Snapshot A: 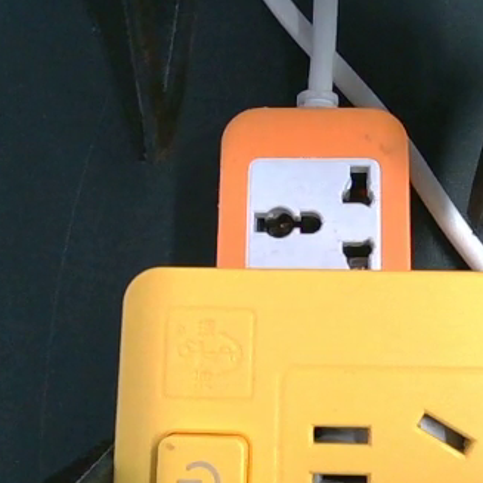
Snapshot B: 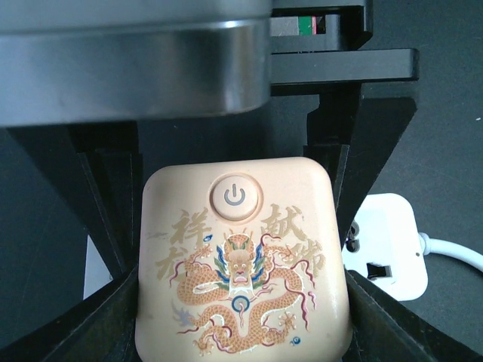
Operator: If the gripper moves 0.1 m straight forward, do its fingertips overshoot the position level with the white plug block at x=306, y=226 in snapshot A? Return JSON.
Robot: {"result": true}
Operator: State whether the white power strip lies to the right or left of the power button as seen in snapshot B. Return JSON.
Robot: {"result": "right"}
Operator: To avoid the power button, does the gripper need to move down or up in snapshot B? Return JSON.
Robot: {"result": "down"}
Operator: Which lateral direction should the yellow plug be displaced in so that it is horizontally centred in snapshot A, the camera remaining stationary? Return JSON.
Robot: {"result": "left"}
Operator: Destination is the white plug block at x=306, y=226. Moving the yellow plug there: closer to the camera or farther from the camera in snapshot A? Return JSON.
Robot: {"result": "farther"}
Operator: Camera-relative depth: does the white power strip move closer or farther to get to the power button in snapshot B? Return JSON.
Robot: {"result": "closer"}
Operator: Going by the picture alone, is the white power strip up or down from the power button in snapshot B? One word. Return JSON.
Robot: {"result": "down"}
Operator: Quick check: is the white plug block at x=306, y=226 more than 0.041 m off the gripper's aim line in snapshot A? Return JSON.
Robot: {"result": false}
